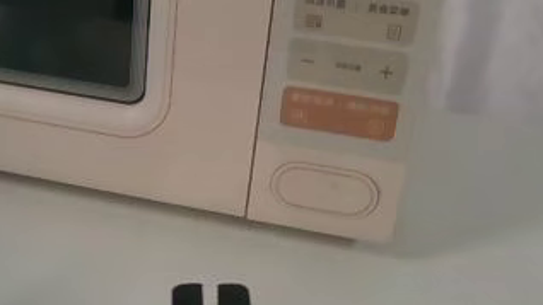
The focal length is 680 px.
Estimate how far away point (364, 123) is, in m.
0.345
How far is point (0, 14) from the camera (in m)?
0.379
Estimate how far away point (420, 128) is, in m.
0.538
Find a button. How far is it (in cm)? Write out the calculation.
Pixel: (301, 186)
Edges: (272, 182), (378, 197)
Size in pixels = √((378 − 272)² + (197 − 182)²) = 107 px
True size ≈ 5.7 cm
Depth = focal length × true size / size in pixels = 680 × 5.7 / 107 = 36.2 cm
